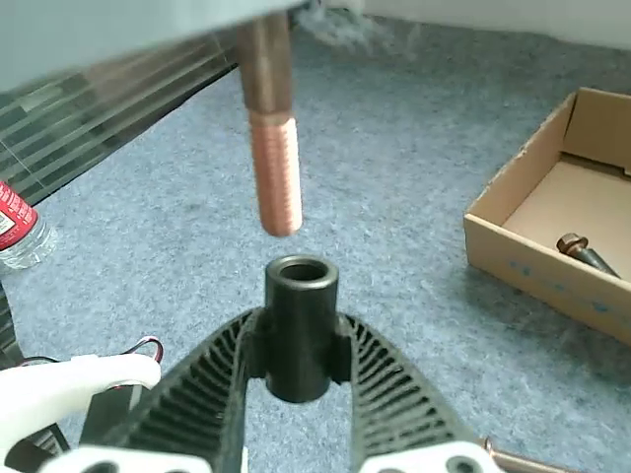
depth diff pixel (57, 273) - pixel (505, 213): 0.134 m.
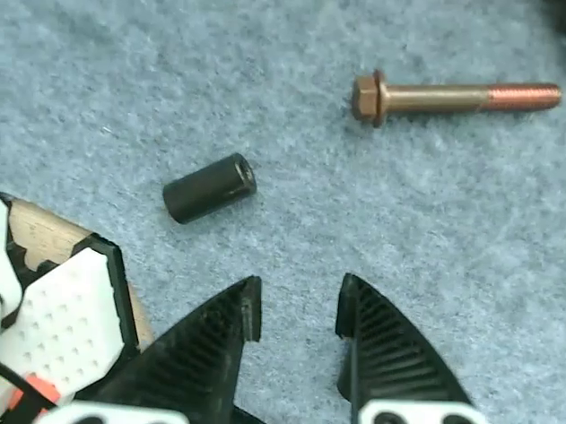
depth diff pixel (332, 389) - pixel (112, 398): 0.116 m.
